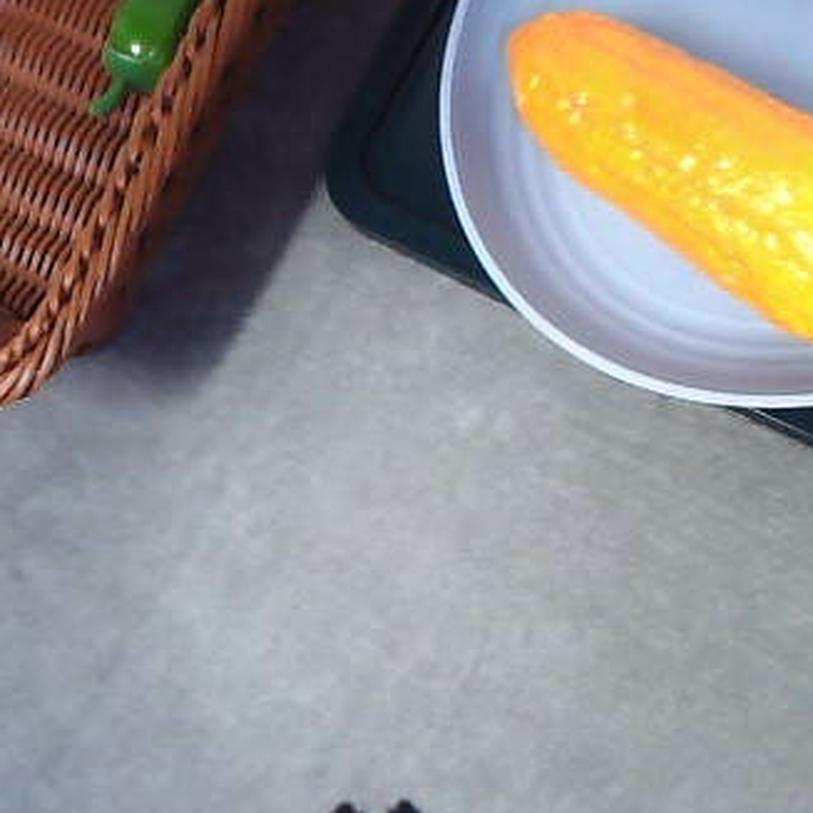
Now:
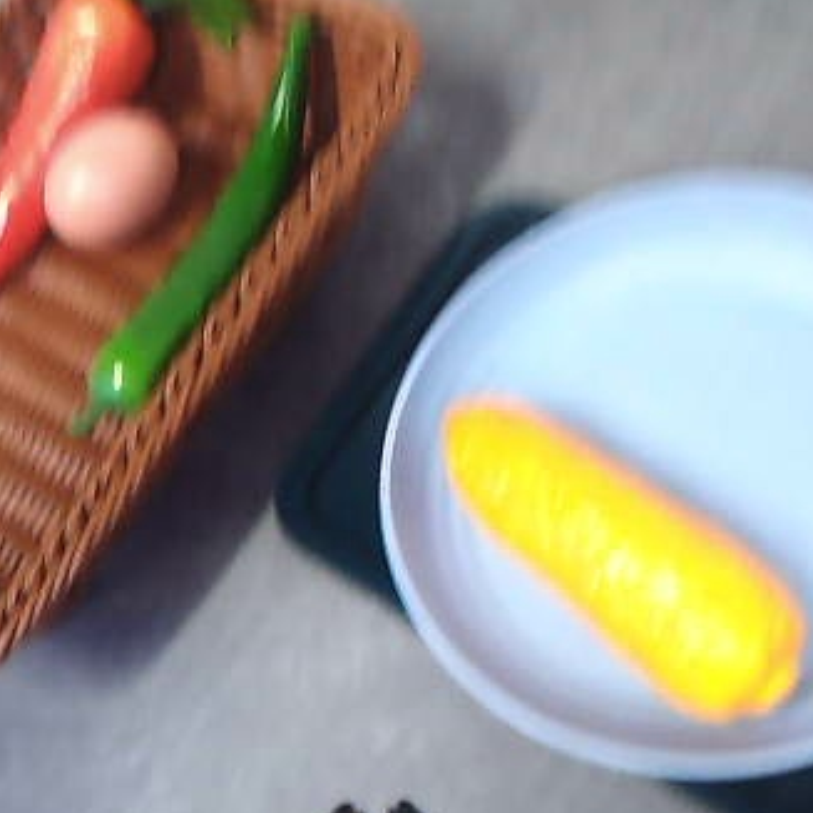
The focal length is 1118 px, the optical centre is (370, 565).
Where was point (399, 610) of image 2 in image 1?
[471, 276]
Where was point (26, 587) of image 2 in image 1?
[67, 285]
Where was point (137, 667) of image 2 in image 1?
[201, 371]
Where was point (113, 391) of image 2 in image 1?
[132, 62]
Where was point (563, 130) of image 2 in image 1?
out of view
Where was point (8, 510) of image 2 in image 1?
[40, 214]
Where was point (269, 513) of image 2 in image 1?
[321, 192]
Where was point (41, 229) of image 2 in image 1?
out of view
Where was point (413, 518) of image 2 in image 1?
[481, 165]
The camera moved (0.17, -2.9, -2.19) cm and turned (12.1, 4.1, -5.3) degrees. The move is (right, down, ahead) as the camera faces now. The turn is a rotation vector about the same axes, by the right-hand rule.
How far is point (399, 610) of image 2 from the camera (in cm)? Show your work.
In image 1: (471, 276)
Lens distortion: small
With the camera's turn undone = (471, 276) rotated by (-12.1, -4.1, 5.3) degrees = (403, 525)
Shift in y = 525 − 610 = -85 px
Pixels from centre = 525 − 565 = -40 px
Depth = (focal length × move down − pixels from centre × move ahead) / shift = (1118 × (-2.9) − (-40) × (-2.19)) / (-85) = (-3242.2 − 87.6) / (-85) = -3329.8 / (-85) = 39.2 cm
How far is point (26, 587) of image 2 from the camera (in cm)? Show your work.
In image 1: (67, 285)
Lens distortion: small
With the camera's turn undone = (67, 285) rotated by (-12.1, -4.1, 5.3) degrees = (7, 493)
Shift in y = 493 − 587 = -94 px
Pixels from centre = 493 − 565 = -72 px
Depth = (focal length × move down − pixels from centre × move ahead) / shift = (1118 × (-2.9) − (-72) × (-2.19)) / (-94) = (-3242.2 − 157.68) / (-94) = -3399.88 / (-94) = 36.2 cm
